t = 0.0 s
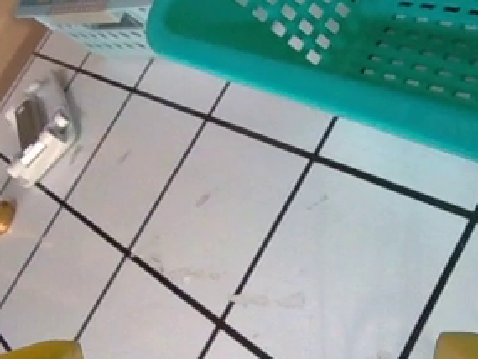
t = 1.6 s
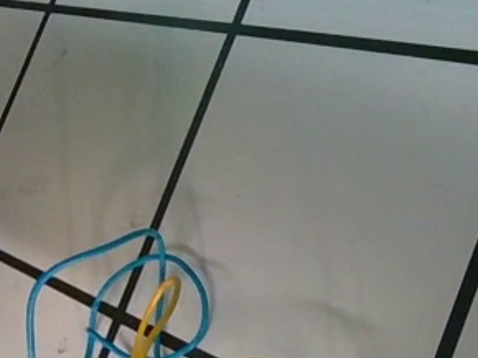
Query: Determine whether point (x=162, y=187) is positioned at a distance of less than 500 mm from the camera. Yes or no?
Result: Yes.
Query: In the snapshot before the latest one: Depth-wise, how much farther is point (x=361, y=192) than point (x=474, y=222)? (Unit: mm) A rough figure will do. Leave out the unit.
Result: 44
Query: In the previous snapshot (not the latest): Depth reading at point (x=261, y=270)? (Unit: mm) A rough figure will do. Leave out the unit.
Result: 347
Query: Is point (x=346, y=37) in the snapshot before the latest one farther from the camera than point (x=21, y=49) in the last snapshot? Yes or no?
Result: Yes.
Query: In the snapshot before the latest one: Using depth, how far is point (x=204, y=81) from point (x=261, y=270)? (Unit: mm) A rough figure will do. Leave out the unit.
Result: 159
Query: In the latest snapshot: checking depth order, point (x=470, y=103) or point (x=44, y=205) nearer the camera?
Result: point (x=470, y=103)
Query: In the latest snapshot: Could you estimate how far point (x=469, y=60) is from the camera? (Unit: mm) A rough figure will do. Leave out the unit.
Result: 171
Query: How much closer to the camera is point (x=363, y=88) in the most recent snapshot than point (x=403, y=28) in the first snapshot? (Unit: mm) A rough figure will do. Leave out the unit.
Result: 168
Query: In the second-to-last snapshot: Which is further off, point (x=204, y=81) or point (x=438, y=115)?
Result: point (x=204, y=81)
